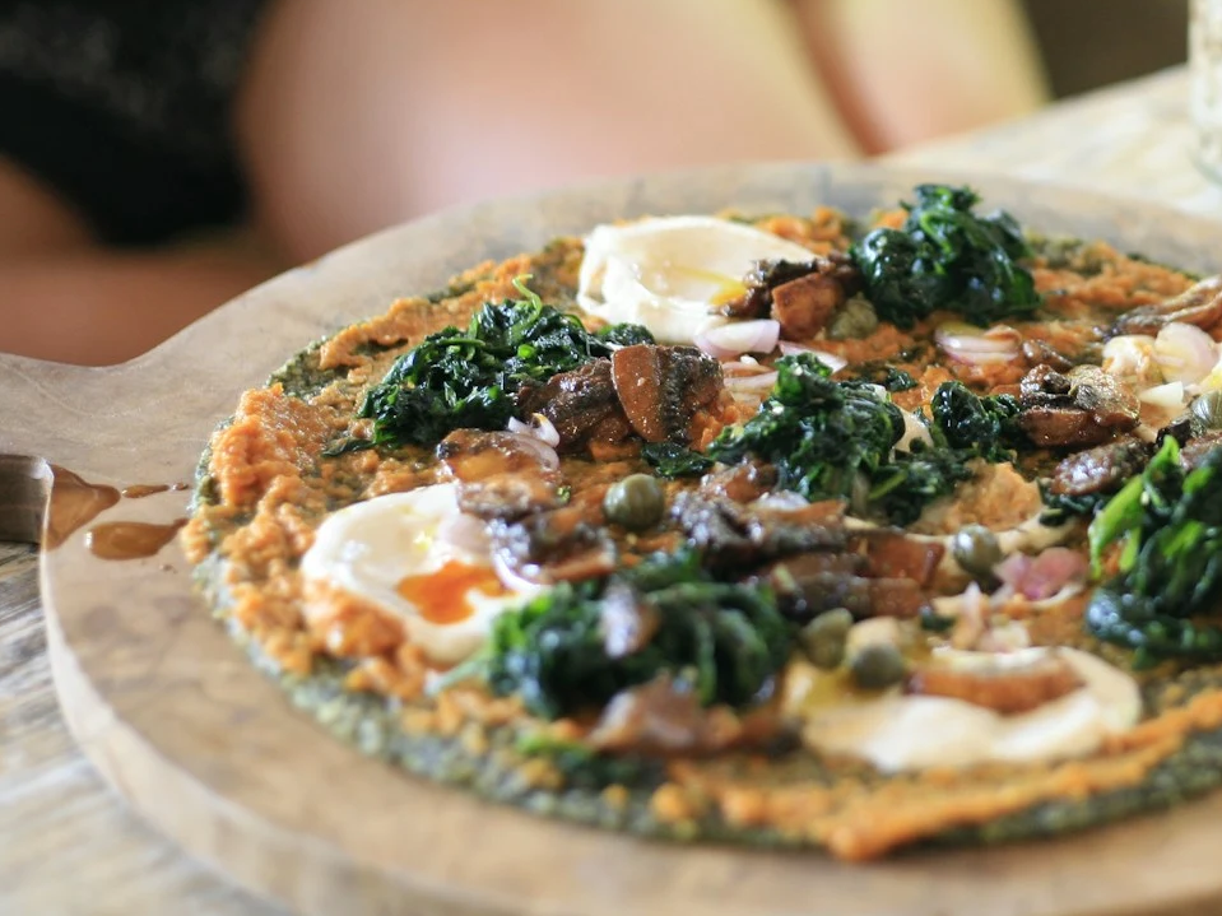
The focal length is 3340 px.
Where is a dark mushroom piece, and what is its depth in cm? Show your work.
Location: (682, 722)
Edges: (594, 725), (786, 730)
Size in the image = √((786 - 594)² + (730 - 725)²) = 192 px
True size ≈ 3.8 cm
Distance = focal length · true size / size in the image = 3340 · 3.8 / 192 = 66.1 cm
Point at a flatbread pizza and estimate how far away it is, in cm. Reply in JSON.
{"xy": [831, 529], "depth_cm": 71.8}
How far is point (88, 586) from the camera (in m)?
0.718
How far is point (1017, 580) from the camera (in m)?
0.724
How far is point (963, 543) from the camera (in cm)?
72.4
